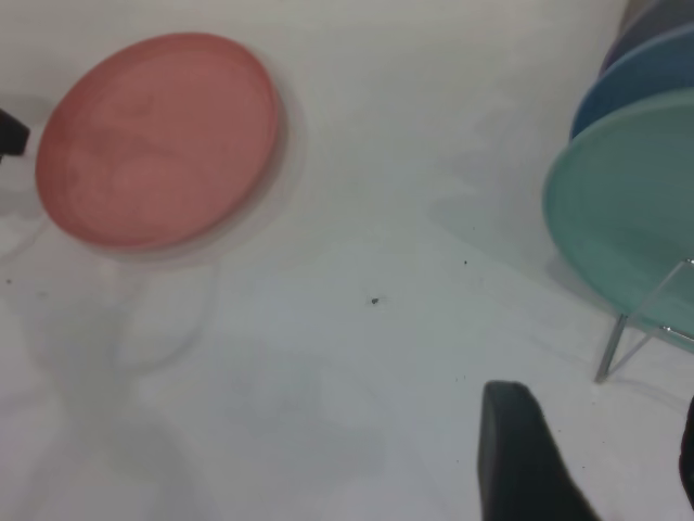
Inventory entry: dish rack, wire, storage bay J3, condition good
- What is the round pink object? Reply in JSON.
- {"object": "plate"}
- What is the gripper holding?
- Nothing that can be seen
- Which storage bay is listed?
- Bay J3
- If I'm looking through this camera, how far away is the plate @ (x=157, y=135)?
- 52.4 centimeters
- Which is more close to camera, the spot at (x=555, y=341) or the spot at (x=34, y=369)?
- the spot at (x=555, y=341)
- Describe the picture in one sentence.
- A pink plate lies on a whitish surface, with green and blue plates standing in a wire rack at the right and dark gripper parts at the edges.
- How far does the spot at (x=639, y=395) lie from the point of view of this shot?
- 37.5 centimeters
